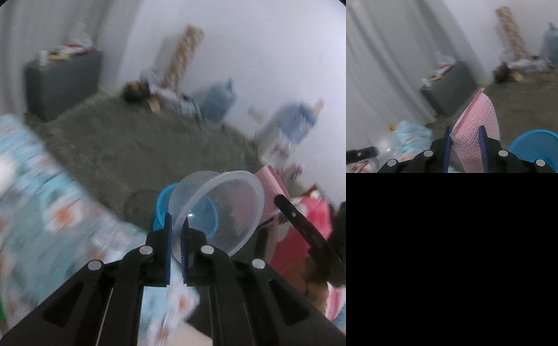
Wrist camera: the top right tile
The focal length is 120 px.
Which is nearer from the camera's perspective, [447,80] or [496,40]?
[447,80]

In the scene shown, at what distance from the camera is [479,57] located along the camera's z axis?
138.1 cm

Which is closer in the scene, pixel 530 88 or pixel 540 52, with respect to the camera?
pixel 530 88

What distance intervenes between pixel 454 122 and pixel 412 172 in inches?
46.33

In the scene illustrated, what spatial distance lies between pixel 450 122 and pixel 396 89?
65.9 centimetres

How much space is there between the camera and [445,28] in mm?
1436

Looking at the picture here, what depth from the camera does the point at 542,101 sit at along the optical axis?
29.59 inches

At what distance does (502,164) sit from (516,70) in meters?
1.374

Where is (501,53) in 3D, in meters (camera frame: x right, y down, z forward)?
(0.636, -0.441, 1.498)

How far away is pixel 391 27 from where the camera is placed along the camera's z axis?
1.192m

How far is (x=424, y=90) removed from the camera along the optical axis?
1.313m

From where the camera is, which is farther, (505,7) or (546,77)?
(505,7)

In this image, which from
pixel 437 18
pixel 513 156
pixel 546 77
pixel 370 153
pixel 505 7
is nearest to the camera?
pixel 513 156

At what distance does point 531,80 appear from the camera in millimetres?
1018

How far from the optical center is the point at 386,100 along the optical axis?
3.725ft

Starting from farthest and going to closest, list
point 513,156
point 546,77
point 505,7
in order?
point 505,7 > point 546,77 > point 513,156

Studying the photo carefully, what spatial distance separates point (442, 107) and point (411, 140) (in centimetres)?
85.7

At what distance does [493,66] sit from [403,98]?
112.0cm

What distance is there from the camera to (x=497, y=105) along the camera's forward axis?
1.049 meters

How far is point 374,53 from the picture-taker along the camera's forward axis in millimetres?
1055

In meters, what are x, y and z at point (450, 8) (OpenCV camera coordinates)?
(-0.036, -0.862, 1.187)

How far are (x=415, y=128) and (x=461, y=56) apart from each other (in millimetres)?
1213

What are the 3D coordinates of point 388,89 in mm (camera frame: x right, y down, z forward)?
(-630, 12, 1127)
